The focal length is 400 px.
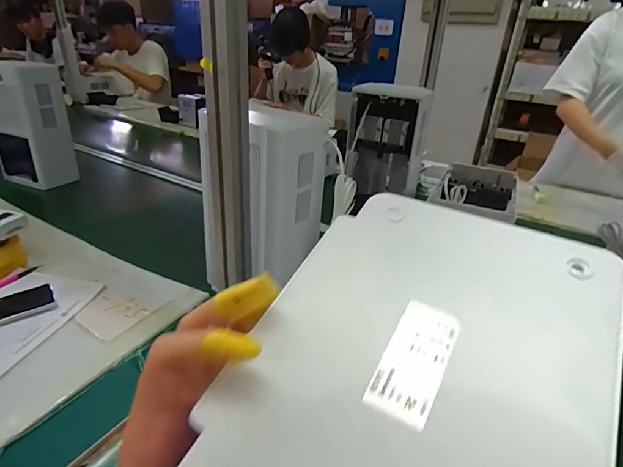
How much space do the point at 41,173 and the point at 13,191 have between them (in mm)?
100

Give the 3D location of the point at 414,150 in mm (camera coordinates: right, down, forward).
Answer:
(285, -230, 1095)

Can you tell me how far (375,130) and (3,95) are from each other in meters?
1.104

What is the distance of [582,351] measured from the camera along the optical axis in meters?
0.165

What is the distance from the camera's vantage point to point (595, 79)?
1.295 meters

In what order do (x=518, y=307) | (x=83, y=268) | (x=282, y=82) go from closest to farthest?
(x=518, y=307), (x=83, y=268), (x=282, y=82)

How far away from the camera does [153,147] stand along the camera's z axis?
6.886ft

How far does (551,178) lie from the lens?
153.9 cm

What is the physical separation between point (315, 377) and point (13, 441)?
21.25 inches

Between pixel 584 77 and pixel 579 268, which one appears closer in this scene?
pixel 579 268

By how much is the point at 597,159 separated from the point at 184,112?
1837mm

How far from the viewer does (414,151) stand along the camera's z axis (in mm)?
1100

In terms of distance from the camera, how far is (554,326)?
0.575ft

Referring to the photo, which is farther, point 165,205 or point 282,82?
point 282,82

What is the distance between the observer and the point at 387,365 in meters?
0.167

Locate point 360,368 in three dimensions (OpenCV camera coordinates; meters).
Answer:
(0.021, 0.057, 0.168)

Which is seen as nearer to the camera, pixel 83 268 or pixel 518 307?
pixel 518 307

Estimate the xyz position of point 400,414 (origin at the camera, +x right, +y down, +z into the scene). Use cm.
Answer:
(3.4, 7.0, 15.4)

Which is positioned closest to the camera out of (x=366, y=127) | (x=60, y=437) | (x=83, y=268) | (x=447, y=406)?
(x=447, y=406)

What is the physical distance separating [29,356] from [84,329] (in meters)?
0.086

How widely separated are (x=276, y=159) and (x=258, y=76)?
1.607 m

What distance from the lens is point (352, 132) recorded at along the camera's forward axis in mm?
1150

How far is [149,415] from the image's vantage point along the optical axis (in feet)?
0.538
